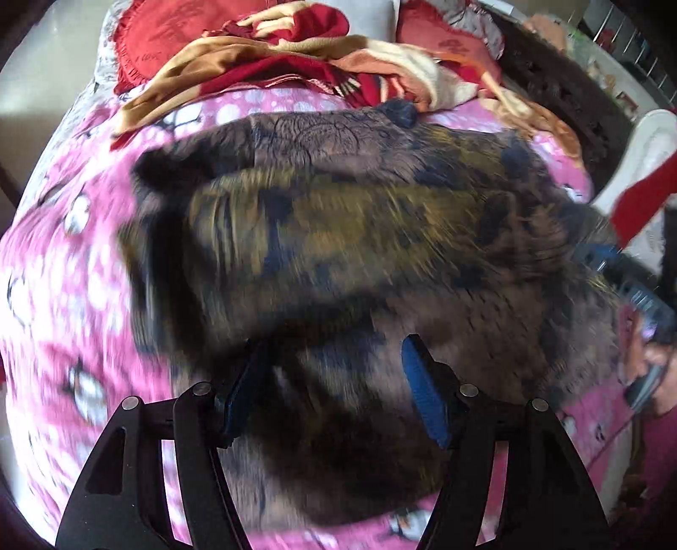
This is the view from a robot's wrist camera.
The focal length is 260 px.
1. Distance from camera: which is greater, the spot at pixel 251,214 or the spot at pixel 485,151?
the spot at pixel 485,151
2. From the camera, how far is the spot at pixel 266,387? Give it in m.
0.111m
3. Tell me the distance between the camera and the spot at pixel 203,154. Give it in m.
0.122m
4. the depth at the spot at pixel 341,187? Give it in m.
0.125m
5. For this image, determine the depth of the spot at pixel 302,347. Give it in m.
0.120m
